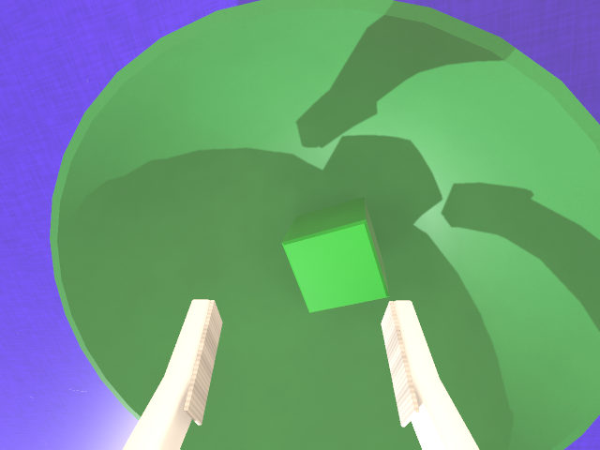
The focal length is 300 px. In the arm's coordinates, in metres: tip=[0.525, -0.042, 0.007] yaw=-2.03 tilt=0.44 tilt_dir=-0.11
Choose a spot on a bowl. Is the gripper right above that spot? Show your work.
Bowl: at (310, 138)
Going straight down, the gripper lands at: (305, 298)
Error right in the picture ≈ -0.002 m
Error up in the picture ≈ 0.070 m
Picture right, in the arm's axes = (cos(yaw), sin(yaw)) = (cos(-2.03), sin(-2.03)) = (-0.443, -0.896)
Picture up, in the arm's axes = (-sin(yaw), cos(yaw)) = (0.896, -0.443)
Move = error right * picture right + error up * picture up = -0.002 * (-0.443, -0.896) + 0.070 * (0.896, -0.443) = (0.064, -0.029) m
Goal = tip + move = (0.525, -0.042) + (0.064, -0.029) = (0.589, -0.071) m
Distance to move = sqrt(0.064^2 + (-0.029)^2) = 0.070 m
Lined up (within 0.02 m)? 0.070 >= 0.02, so no
